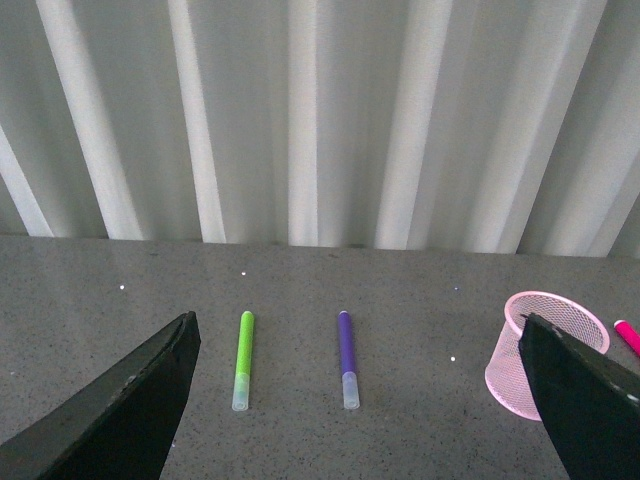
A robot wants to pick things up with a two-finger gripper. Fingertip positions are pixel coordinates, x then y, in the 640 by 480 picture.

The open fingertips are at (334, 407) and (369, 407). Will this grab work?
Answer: No

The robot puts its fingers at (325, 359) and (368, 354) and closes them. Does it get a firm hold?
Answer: Yes

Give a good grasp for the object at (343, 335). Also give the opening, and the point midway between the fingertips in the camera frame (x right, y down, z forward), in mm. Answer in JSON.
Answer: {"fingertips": [[331, 355], [362, 356]], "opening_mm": 36, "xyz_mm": [31, 127, 461]}

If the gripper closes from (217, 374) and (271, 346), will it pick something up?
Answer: Yes

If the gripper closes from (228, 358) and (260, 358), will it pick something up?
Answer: Yes

